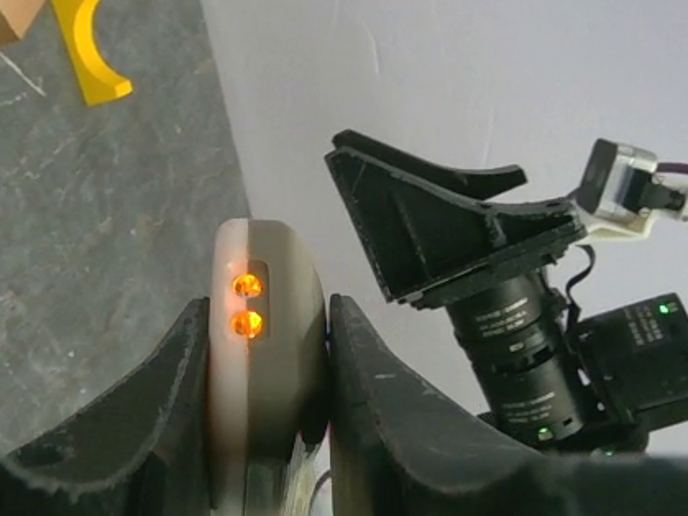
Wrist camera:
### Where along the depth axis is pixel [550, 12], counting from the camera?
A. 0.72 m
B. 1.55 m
A

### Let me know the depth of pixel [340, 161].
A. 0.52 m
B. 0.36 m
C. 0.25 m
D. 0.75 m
B

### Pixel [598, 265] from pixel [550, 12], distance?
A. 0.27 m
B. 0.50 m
A

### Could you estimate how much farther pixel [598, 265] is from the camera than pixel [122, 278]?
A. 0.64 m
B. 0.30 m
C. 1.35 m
B

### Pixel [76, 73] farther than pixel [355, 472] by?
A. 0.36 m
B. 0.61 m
A

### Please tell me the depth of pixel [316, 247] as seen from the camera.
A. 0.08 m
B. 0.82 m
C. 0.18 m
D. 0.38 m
B

